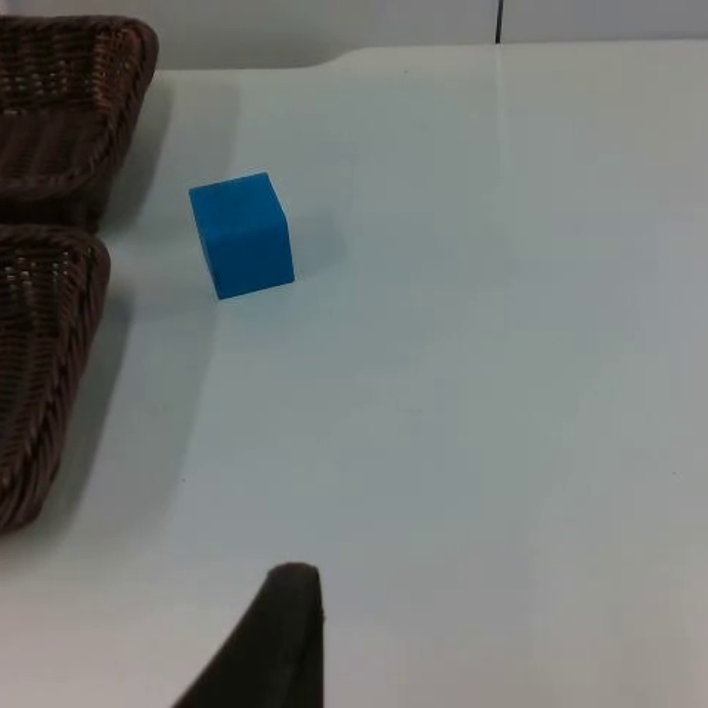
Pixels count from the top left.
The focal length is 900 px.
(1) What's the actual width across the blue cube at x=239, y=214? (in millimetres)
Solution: 50
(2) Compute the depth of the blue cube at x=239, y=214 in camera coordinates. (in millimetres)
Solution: 523
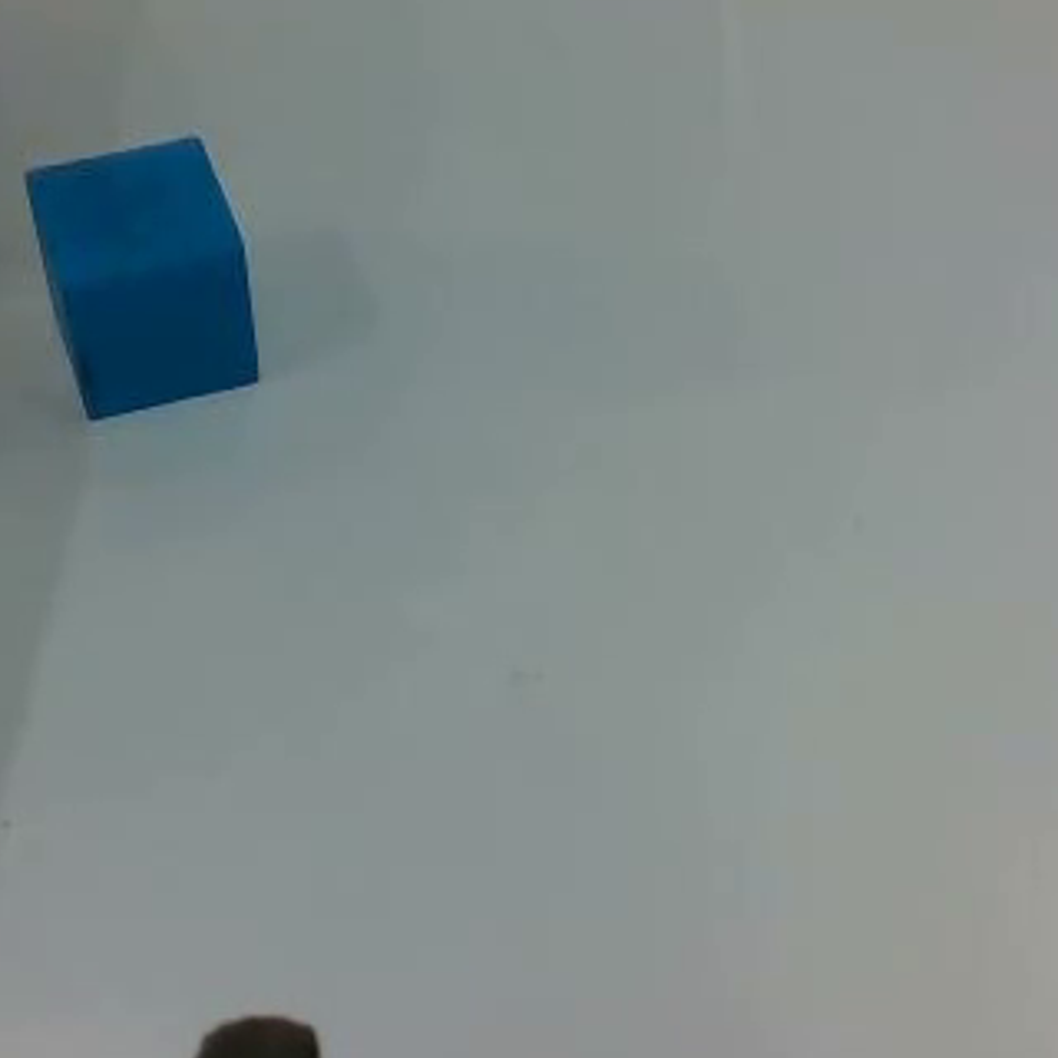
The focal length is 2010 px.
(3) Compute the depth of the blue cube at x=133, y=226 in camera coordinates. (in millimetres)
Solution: 523
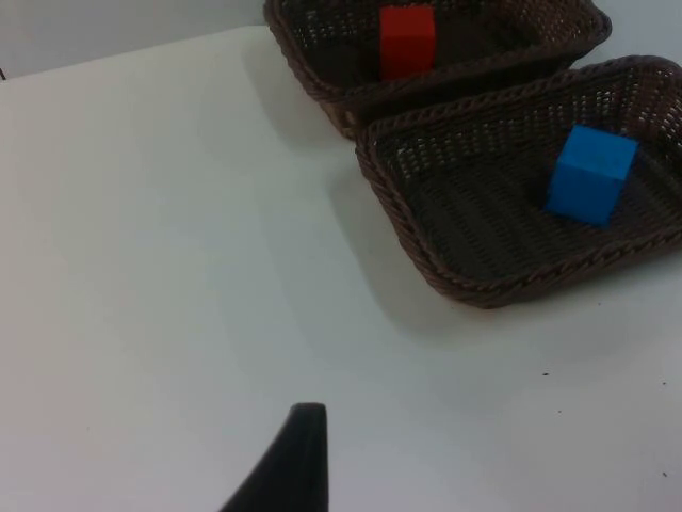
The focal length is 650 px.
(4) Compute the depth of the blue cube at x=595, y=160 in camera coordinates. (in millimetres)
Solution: 487
